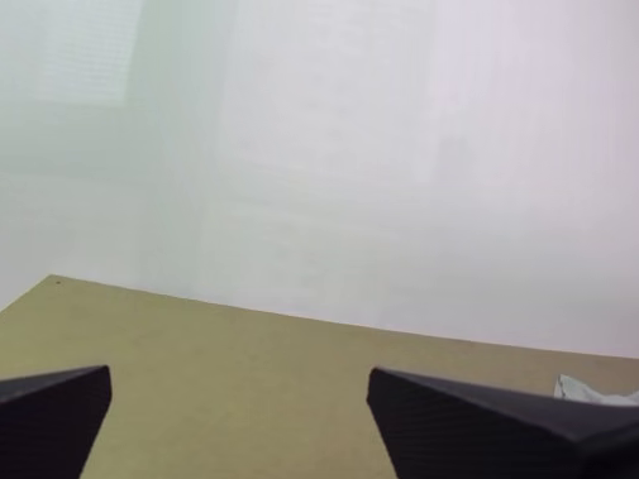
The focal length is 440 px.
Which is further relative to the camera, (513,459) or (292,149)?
(292,149)

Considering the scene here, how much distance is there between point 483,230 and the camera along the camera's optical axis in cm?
62.3

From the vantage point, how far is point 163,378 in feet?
1.162

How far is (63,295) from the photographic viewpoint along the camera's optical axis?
46.2 centimetres

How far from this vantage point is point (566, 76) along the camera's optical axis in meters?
0.611

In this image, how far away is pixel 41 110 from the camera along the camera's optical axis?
0.470m

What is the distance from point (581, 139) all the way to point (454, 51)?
0.278 meters

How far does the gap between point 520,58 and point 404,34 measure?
0.202 metres

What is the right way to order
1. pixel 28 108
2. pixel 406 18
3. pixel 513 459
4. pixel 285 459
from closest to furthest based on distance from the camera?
pixel 513 459, pixel 285 459, pixel 28 108, pixel 406 18

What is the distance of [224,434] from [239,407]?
0.043 meters

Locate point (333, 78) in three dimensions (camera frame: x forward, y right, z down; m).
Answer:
(0.540, 0.023, -0.207)

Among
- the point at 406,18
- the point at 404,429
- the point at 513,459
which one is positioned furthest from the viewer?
the point at 406,18

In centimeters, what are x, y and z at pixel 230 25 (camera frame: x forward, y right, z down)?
(50.1, -10.2, -27.4)

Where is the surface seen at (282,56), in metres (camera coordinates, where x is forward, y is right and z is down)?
(0.522, -0.039, -0.234)

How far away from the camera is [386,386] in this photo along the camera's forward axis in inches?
3.98

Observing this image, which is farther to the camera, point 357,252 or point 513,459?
point 357,252

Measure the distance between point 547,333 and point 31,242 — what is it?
0.831 m

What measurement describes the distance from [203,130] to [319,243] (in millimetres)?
208

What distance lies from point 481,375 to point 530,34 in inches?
20.38

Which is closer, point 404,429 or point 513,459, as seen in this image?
point 513,459

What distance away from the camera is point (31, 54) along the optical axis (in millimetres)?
451

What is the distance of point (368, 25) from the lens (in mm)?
536

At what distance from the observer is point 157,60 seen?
491mm
